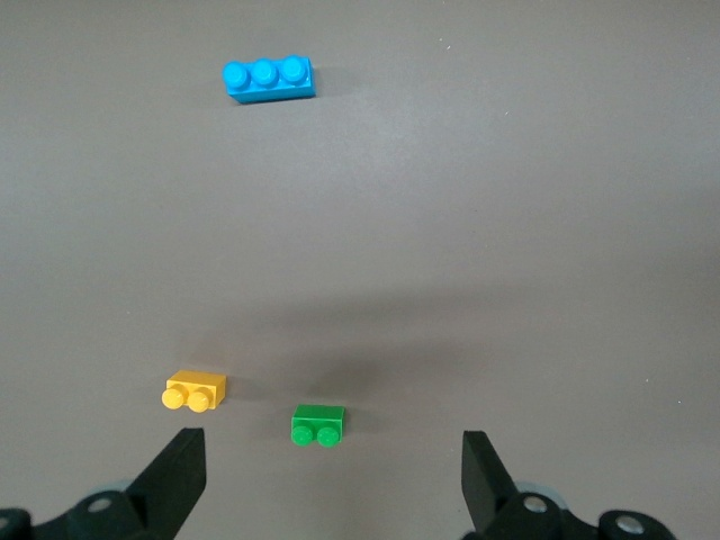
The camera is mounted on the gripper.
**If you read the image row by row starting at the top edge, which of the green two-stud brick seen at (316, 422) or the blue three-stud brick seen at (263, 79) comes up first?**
The blue three-stud brick

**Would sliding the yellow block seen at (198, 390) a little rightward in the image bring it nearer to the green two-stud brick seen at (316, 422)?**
Yes

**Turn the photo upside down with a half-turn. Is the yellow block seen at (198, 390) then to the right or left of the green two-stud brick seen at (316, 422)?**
Right

